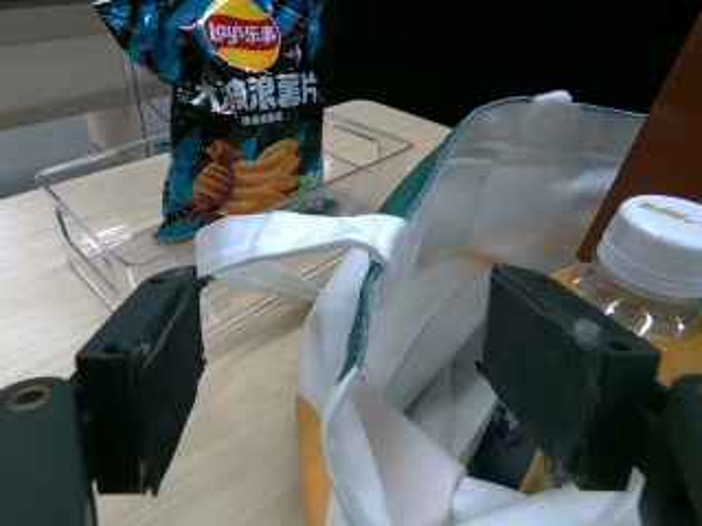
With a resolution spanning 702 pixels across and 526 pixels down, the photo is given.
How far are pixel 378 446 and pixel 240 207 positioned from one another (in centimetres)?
22.2

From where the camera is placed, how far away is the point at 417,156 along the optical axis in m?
0.566

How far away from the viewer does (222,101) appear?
1.069ft

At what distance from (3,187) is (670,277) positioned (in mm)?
2118

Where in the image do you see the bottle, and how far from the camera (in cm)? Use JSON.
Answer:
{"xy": [661, 272], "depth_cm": 13.7}

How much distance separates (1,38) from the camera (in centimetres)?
122.2

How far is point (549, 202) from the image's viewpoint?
31.5 cm

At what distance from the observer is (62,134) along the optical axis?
6.928ft

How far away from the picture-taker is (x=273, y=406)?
27.4 cm

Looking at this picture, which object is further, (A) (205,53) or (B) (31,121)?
(B) (31,121)

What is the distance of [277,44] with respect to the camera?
338 millimetres

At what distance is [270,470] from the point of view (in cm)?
24.3

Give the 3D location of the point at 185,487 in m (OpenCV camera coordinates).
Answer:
(-0.083, 0.112, 0.230)

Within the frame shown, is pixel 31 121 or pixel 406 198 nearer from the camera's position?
pixel 406 198

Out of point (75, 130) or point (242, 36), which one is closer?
point (242, 36)

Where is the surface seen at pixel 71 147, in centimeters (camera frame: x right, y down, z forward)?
(-125.4, -51.8, 201.2)

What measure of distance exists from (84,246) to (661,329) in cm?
38.8

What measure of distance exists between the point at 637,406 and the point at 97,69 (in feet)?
5.710
